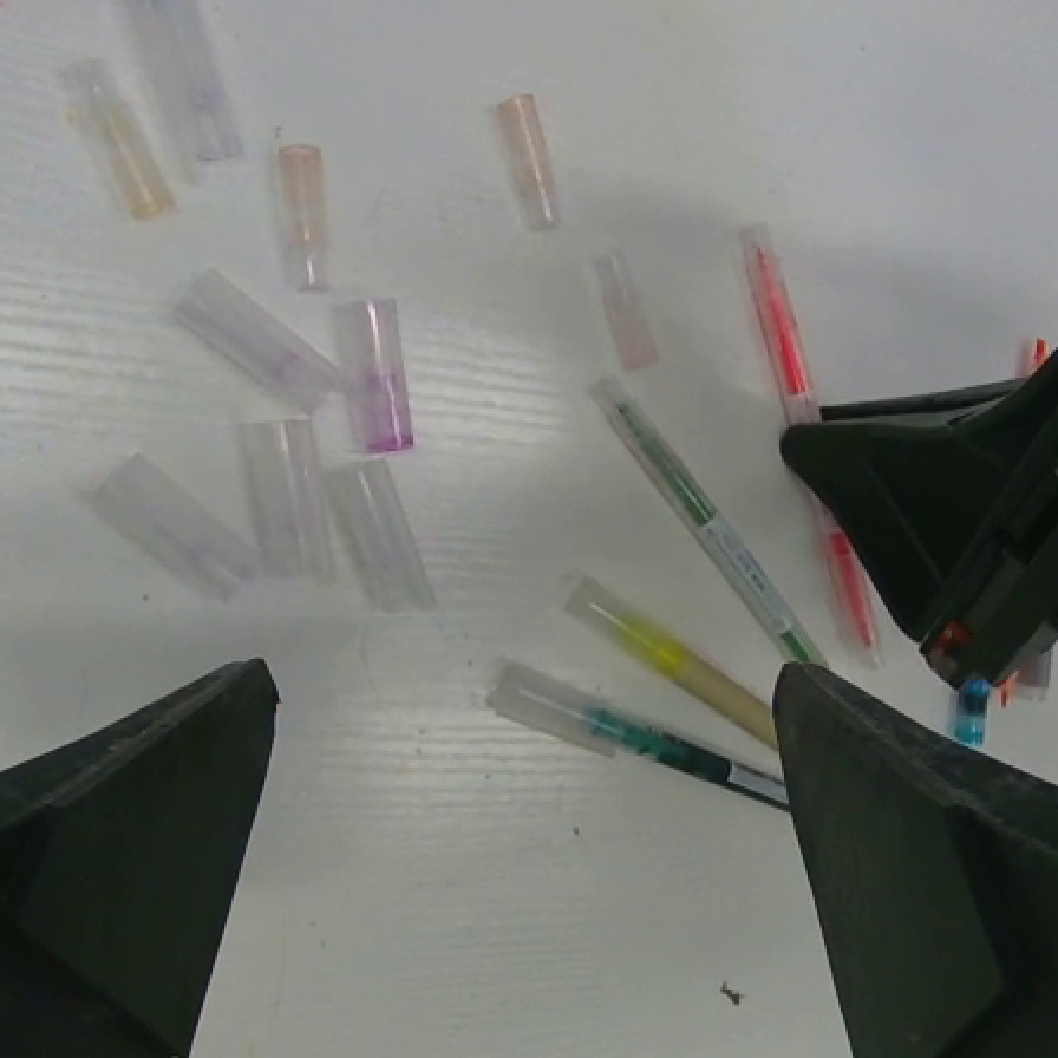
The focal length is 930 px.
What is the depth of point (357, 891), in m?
0.257
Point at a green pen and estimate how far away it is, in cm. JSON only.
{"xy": [634, 426], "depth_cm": 27.3}
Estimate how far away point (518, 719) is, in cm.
27.1
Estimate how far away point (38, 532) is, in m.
0.213
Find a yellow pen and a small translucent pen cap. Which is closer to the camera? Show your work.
Yellow pen: pixel (591, 603), depth ≈ 27.5 cm
Small translucent pen cap: pixel (523, 140), depth ≈ 25.0 cm
Comparison: 25.0 < 27.5
Answer: small translucent pen cap
